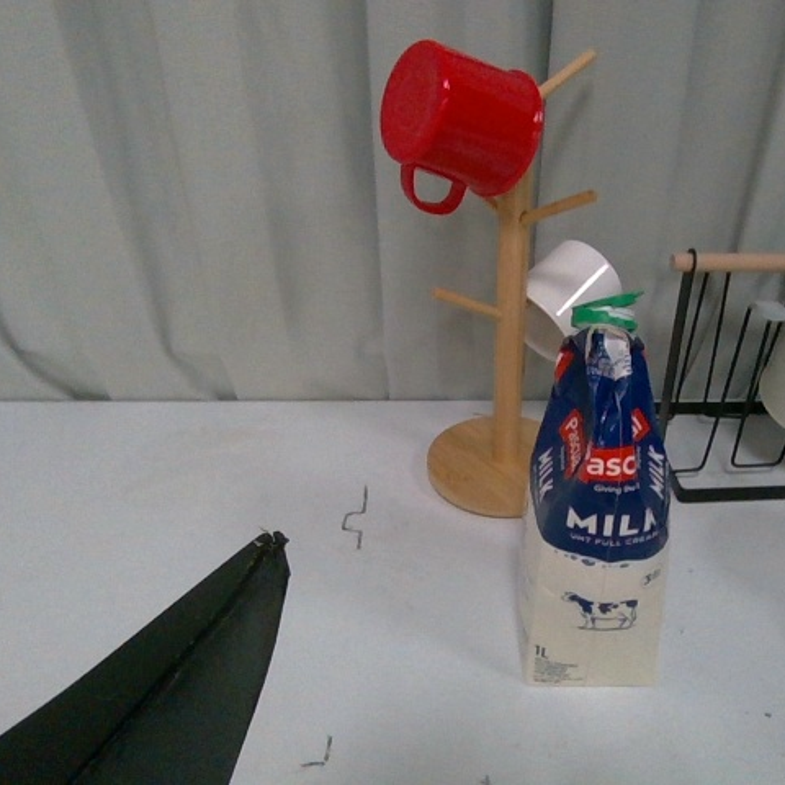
(1) how far is the green cap off the gripper centerline, left or right? Use a full sentence.
Solution: With respect to the gripper tips, the lateral displacement of the green cap is 2.0 inches right.
(2) Is the gripper going to be short of the green cap even after moving 10 inches in the direction it points?
Solution: no
(3) To line the hand up with the cup @ x=462, y=118, how far left or right, and how far up or down? Use a full sentence.
Solution: The in-plane displacement between the gripper axis and the cup @ x=462, y=118 amounts to 0.8 inches left and 1.1 inches up.
(4) Could you work out how far sideways the hand must move to line up with the wooden stand @ x=479, y=457? Use a full sentence.
Solution: The side-to-side move that centers the gripper on the wooden stand @ x=479, y=457 is 0.4 inches left.
(5) What forward distance along the gripper's pointing direction separates the fingertips from the cup @ x=462, y=118? Use a full sentence.
Solution: The approach depth from the fingertips to the cup @ x=462, y=118 is about 11.7 inches.
(6) How far is it, along the gripper's heading, from the fingertips to the small white mug @ x=574, y=273? Use a full sentence.
Solution: Only counting the approach direction, the small white mug @ x=574, y=273 is forward of the fingertip plane by 15.0 inches.
(7) How far apart sideways are the gripper tips and the small white mug @ x=574, y=273, and in what direction? Use a full sentence.
Solution: To be in line with the small white mug @ x=574, y=273, the fingertips should slide 2.3 inches right.
